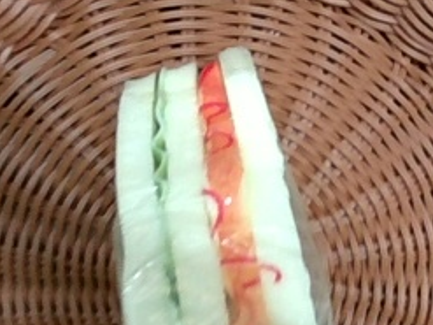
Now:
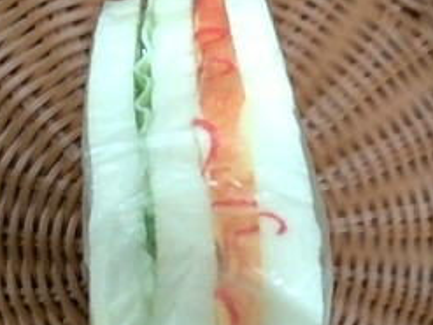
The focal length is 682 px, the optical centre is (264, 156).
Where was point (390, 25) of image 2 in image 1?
[400, 76]
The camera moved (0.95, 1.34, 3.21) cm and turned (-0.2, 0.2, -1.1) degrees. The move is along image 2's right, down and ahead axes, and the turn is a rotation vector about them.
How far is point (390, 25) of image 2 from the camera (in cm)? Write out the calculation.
Same point in image 1: (400, 76)
Lens distortion: small
With the camera's turn undone = (400, 76) rotated by (0.2, -0.2, 1.1) degrees = (399, 76)
Shift in y = 76 - 25 = 51 px
Pixels from centre = 76 - 156 = -80 px
Depth = (focal length * move down - pixels from centre * move ahead) / shift = (682 * 1.34 - (-80) * 3.21) / 51 = (913.88 - (-256.8)) / 51 = 1170.68 / 51 = 23.0 cm
